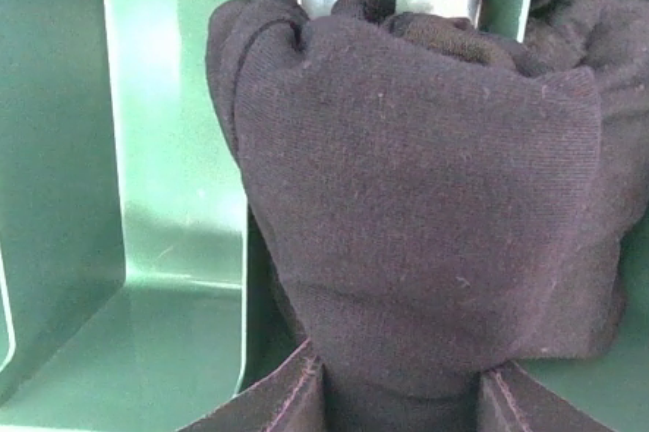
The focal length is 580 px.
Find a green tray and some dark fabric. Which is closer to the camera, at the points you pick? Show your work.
Green tray: at (106, 305), depth ≈ 19.8 cm
Dark fabric: at (418, 177), depth ≈ 8.8 cm
Compare the depths: 8.8 < 19.8
Closer: dark fabric
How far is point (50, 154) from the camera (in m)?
0.159
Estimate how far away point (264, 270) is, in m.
0.158
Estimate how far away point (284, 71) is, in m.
0.088
